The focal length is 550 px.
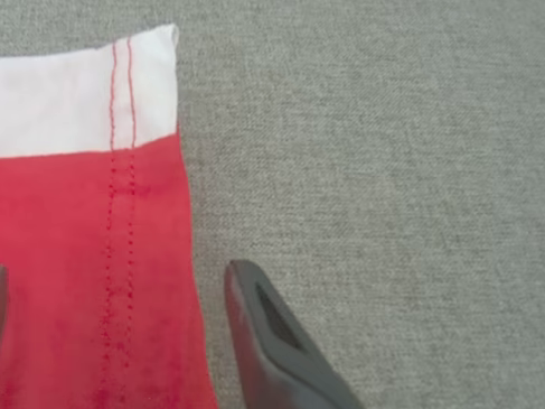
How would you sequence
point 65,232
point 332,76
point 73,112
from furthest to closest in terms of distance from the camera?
point 332,76 → point 73,112 → point 65,232

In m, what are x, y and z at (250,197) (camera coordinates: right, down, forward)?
(-0.006, -0.002, 0.154)

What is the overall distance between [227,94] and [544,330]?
107mm

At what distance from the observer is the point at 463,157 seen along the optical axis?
0.18 meters

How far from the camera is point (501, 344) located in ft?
0.48

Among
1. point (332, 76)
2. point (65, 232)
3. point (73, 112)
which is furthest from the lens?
point (332, 76)

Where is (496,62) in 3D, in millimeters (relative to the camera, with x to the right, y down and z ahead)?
(71, -46, 205)

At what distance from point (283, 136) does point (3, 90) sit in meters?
0.09

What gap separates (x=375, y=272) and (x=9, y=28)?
0.14 metres

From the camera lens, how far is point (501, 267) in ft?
0.52

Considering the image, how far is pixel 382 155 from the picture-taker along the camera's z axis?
17.2 cm

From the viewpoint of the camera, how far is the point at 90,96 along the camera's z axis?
165 mm

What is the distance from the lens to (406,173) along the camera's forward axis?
0.558 ft

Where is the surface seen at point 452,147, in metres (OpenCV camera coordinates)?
(0.051, -0.016, 0.179)

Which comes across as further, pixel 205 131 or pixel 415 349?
pixel 205 131

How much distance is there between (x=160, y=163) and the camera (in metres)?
0.15

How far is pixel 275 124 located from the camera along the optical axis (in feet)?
0.56

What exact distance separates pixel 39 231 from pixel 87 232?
0.01 m

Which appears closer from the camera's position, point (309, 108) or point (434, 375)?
point (434, 375)

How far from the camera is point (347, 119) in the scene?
0.581 ft

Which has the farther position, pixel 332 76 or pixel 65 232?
pixel 332 76

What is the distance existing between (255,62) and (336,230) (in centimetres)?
6.5
